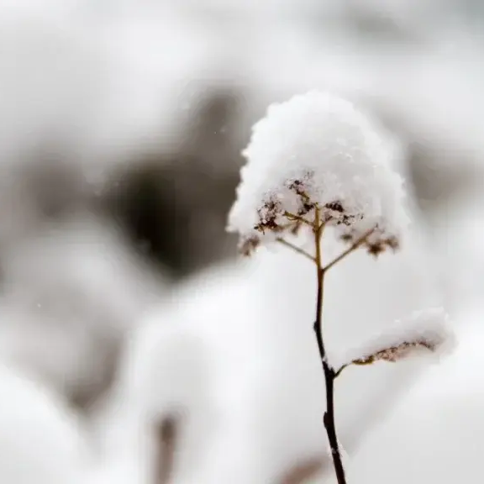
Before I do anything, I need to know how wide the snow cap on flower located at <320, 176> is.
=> 1.8 in.
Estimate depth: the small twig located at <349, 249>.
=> 12.4 in.
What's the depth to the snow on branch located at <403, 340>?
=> 11.5 in.
